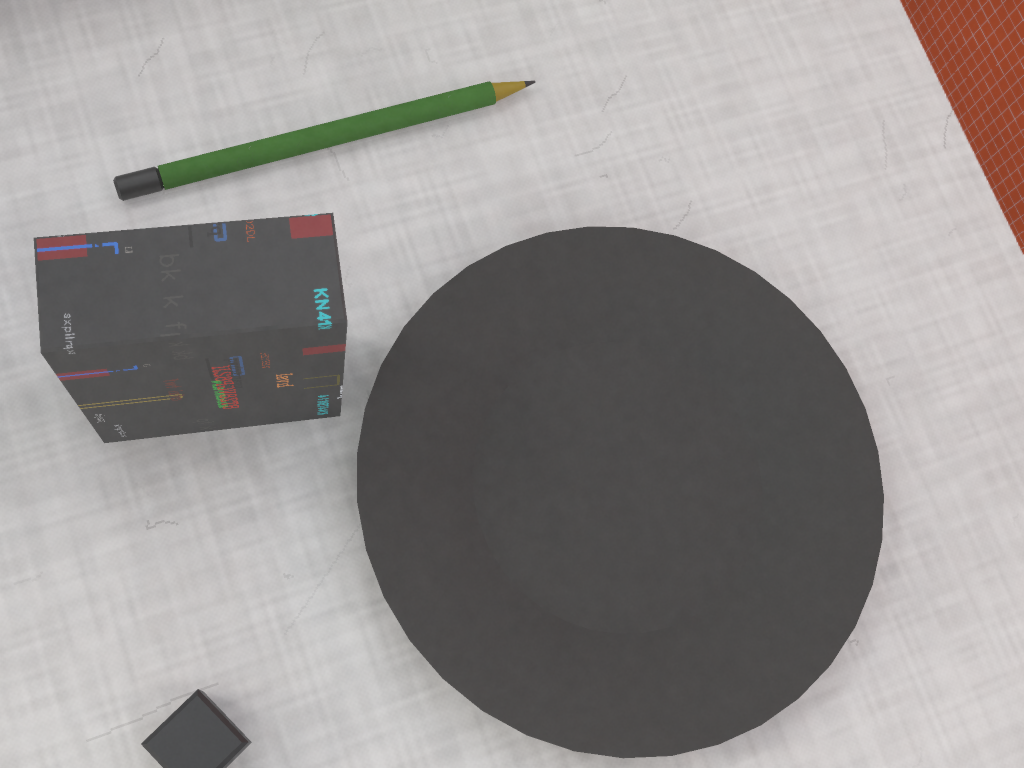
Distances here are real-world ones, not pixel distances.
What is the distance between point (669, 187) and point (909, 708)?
19.2 cm

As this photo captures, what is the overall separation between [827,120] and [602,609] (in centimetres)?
20.1

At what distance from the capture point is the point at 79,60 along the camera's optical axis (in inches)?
16.14

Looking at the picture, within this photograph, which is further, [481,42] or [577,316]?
[481,42]

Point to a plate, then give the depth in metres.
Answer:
[620, 492], 0.392 metres

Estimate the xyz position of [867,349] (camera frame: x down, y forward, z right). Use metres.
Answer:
(-0.012, 0.425, 0.124)

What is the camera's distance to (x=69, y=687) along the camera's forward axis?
0.355 metres

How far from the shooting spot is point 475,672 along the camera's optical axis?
0.360m

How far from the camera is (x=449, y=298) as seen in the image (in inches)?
15.39

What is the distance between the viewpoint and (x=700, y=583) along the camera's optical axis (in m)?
0.388

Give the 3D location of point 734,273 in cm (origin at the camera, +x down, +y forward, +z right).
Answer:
(-3.7, 40.9, 7.5)

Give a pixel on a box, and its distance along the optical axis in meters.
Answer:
(195, 324), 0.295 meters

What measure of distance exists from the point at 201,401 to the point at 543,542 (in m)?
0.114

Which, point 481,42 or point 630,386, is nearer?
point 630,386

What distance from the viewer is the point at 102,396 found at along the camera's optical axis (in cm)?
32.9

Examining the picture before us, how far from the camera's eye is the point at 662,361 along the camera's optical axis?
0.408 meters

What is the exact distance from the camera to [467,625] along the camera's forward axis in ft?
1.198

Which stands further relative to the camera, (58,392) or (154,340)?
(58,392)

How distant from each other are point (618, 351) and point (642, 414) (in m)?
0.023
